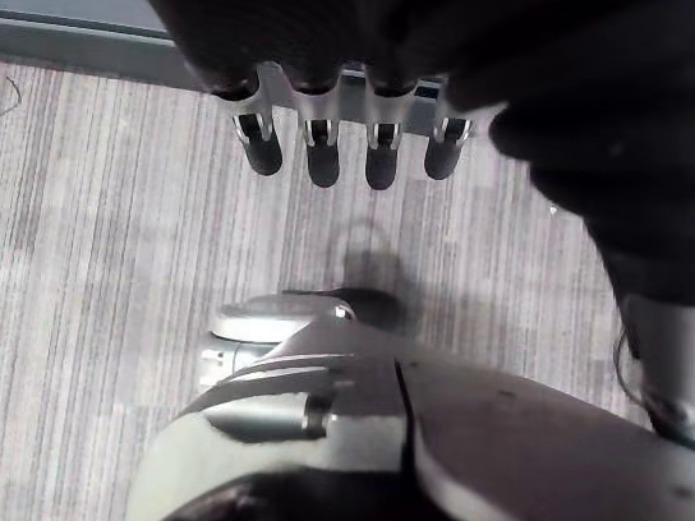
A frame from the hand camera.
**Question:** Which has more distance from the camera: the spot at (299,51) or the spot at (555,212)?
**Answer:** The spot at (555,212).

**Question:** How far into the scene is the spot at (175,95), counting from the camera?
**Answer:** 0.610 m.

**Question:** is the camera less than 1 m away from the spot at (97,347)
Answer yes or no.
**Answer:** Yes.

